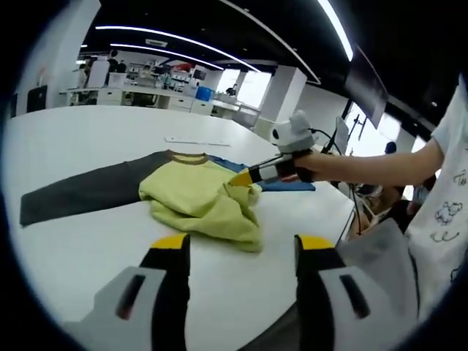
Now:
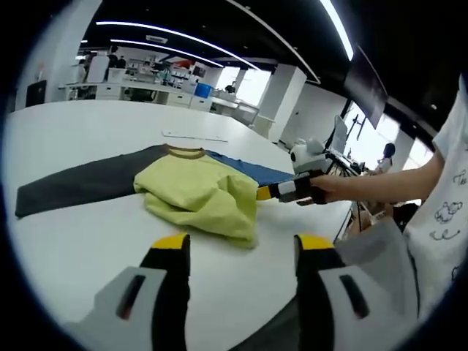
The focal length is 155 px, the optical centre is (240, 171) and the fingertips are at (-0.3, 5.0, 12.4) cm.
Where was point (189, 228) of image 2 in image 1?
[194, 233]
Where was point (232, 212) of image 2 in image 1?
[237, 217]
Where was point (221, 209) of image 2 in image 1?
[226, 214]
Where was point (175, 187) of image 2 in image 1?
[180, 194]
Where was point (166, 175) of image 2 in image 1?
[170, 182]
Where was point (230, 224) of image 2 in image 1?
[235, 228]
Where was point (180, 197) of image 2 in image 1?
[185, 204]
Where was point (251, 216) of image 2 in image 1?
[256, 221]
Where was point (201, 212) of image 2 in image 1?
[206, 218]
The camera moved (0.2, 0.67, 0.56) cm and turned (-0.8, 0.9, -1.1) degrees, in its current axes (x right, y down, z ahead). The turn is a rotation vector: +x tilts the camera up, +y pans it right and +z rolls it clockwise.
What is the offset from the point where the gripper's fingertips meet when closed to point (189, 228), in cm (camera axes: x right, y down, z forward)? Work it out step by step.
In image 1: (194, 233)
Lens distortion: small
Without the rotation = (194, 233) rotated by (0.8, -0.9, 1.1) degrees = (190, 230)
Shift in y = 230 − 228 = 2 px, too small to triangulate
Estimated depth ≈ 22.7 cm
Right of the camera ≈ -8.3 cm
Down from the camera ≈ 9.2 cm
Offset = (right, down, depth) − fingertips = (-8.3, 9.2, 22.7) − (-0.3, 5.0, 12.4) = (-8.0, 4.2, 10.3) cm
Between the fingers? no
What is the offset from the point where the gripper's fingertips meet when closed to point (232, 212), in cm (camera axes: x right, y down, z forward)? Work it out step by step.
In image 1: (237, 217)
Lens distortion: small
Without the rotation = (237, 217) rotated by (0.8, -0.9, 1.1) degrees = (234, 215)
Shift in y = 215 − 212 = 3 px, too small to triangulate
Estimated depth ≈ 22.1 cm
Right of the camera ≈ -1.2 cm
Down from the camera ≈ 6.0 cm
Offset = (right, down, depth) − fingertips = (-1.2, 6.0, 22.1) − (-0.3, 5.0, 12.4) = (-0.9, 1.0, 9.7) cm
Between the fingers? no
